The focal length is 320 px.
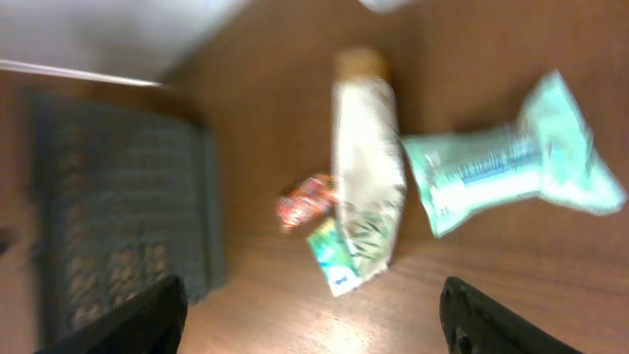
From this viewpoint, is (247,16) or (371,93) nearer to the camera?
(371,93)

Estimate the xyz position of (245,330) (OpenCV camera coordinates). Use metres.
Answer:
(-0.112, 0.261, 0.534)

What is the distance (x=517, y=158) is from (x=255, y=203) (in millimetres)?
368

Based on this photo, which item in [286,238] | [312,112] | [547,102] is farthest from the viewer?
[286,238]

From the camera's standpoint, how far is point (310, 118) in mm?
392

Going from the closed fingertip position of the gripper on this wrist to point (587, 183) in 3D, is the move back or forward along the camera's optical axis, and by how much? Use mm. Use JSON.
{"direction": "forward", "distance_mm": 89}

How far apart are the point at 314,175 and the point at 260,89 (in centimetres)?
16.4

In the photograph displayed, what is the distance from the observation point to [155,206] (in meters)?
0.538

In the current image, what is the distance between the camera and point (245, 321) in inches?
20.95

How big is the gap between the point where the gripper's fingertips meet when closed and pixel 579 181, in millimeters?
182

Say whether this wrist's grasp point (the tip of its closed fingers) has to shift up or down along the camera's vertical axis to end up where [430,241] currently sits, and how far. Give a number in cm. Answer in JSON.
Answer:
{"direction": "down", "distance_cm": 2.4}

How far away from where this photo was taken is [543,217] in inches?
8.72

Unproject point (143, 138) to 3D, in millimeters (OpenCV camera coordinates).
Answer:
(-286, -64, 541)

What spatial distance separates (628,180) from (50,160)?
1.993ft

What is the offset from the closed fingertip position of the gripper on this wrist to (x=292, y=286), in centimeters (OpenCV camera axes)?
(-2.6, 11.6, 33.8)

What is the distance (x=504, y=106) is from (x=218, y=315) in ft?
1.905

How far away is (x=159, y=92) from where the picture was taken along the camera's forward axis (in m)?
0.778

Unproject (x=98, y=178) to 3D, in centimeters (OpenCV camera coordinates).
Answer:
(-32.2, 0.4, 47.9)

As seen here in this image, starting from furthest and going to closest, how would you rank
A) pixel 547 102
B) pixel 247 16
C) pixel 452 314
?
pixel 247 16 > pixel 547 102 > pixel 452 314

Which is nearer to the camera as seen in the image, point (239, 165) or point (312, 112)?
point (312, 112)

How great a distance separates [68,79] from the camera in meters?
0.752

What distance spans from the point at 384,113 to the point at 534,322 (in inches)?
7.78

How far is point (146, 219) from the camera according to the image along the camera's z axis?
52.4 cm

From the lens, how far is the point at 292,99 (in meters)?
0.414

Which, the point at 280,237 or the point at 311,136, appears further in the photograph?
the point at 280,237

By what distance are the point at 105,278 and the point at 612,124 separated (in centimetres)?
58.9

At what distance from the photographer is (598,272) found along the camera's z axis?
0.202 metres
